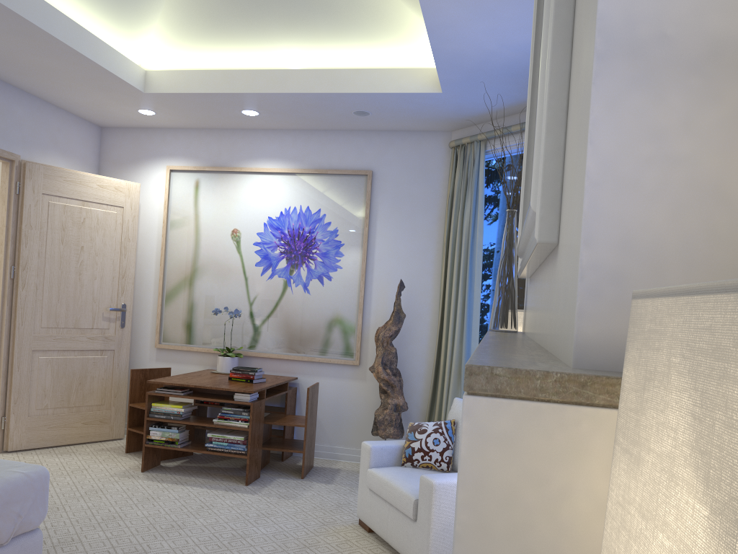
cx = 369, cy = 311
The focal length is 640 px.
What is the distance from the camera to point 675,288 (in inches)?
14.5

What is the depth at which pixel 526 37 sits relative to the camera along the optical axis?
9.93 ft

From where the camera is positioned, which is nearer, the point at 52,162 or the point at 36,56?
the point at 36,56

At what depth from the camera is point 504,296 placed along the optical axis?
178 centimetres

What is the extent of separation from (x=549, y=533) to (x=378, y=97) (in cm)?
379

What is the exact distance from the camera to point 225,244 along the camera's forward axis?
5021 mm

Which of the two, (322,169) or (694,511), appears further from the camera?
(322,169)

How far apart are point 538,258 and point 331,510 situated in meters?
2.89

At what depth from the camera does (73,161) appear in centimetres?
494

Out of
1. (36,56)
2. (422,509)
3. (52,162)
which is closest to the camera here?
(422,509)

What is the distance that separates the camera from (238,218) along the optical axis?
5001mm

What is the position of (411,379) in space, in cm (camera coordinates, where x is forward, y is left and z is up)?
(473, -32, -51)

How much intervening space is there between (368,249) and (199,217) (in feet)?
4.57

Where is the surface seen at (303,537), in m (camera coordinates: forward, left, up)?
(3.21, 0.33, -1.14)

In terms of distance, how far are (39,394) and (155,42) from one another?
2562 millimetres

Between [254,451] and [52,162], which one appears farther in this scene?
[52,162]

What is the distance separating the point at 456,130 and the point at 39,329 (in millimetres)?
3302

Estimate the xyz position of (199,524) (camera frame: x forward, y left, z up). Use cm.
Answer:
(329, 87, -110)

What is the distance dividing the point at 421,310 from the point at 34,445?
116 inches

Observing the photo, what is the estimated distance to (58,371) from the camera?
182 inches

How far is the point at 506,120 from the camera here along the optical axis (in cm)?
425

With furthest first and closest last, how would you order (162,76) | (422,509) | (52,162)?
(52,162) > (162,76) > (422,509)

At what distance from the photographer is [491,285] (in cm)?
438
